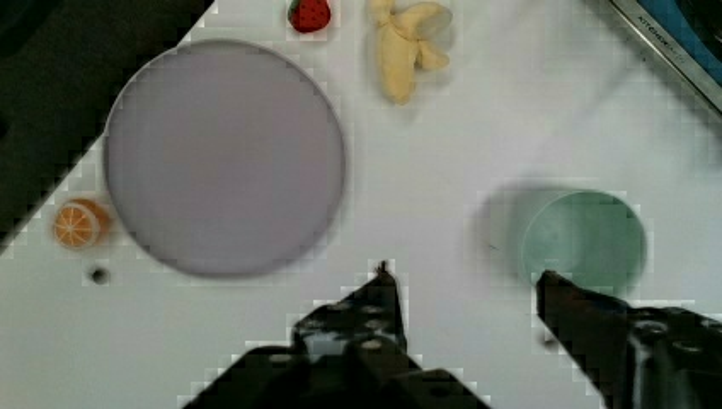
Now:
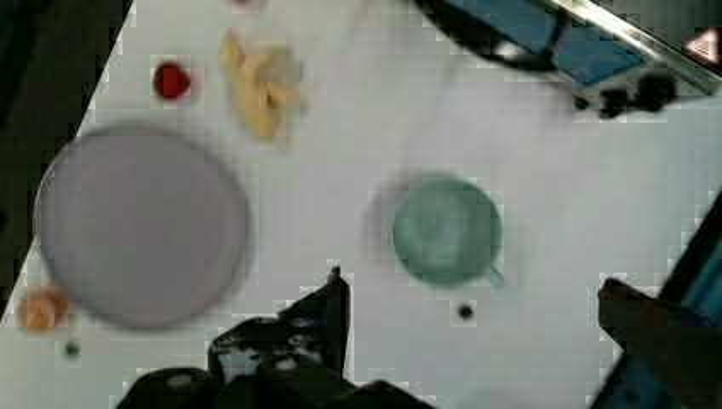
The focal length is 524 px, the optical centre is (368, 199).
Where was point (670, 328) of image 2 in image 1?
on the gripper
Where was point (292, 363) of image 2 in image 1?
on the gripper
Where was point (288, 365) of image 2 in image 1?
on the gripper
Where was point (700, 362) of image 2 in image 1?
on the gripper
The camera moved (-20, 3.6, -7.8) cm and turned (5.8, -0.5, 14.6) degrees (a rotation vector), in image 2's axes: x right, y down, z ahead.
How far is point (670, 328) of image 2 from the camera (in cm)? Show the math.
In image 1: it moves with the camera, so can't triangulate
Depth: about 13.1 cm
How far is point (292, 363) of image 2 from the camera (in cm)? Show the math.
In image 1: it moves with the camera, so can't triangulate
Depth: about 9.9 cm
